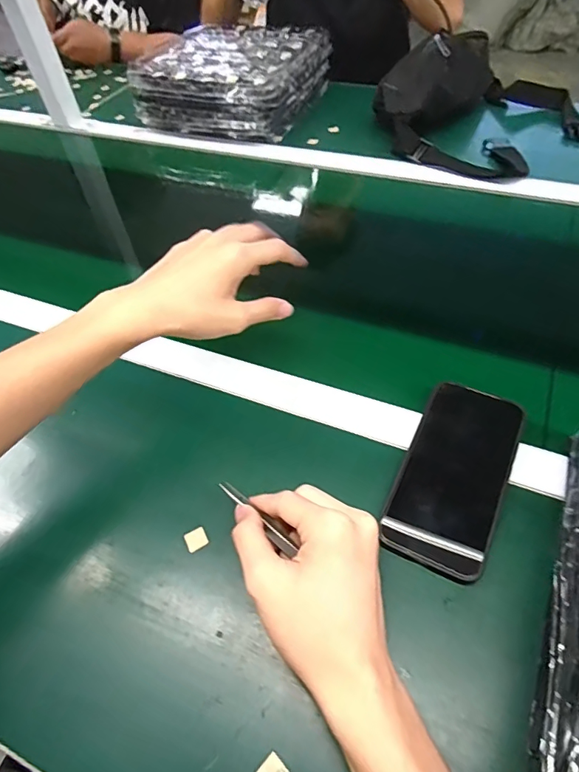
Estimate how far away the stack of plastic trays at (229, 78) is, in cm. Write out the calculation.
Edge pixels: (126, 75), (327, 82)
Physical span parallel to the image plane ≈ 36.8 cm
Apparent span = √((327 - 126)² + (82 - 75)²) = 201 px
Focal length ≈ 460 px
Distance from the camera = focal length · physical span / apparent span = 460 · 36.8 / 201 = 84.2 cm
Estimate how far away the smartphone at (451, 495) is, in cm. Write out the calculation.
Edge pixels: (481, 391), (423, 565)
Physical span parallel to the image plane ≈ 14.7 cm
Apparent span = √((481 - 423)² + (565 - 391)²) = 183 px
Distance from the camera = focal length · physical span / apparent span = 460 · 14.7 / 183 = 37.0 cm
